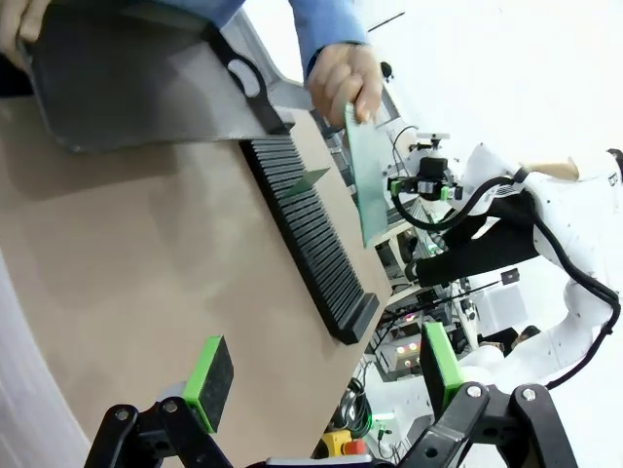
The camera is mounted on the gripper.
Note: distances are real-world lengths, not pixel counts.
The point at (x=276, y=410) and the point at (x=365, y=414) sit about 47 centimetres from each other.
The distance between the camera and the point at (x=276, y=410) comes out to 46 centimetres.
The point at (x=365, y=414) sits 83 centimetres from the camera.
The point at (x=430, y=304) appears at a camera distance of 249 centimetres.
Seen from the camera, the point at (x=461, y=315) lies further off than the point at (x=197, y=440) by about 239 centimetres.
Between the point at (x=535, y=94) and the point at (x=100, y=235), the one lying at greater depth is the point at (x=535, y=94).
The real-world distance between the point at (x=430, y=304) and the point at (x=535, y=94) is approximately 244 centimetres.
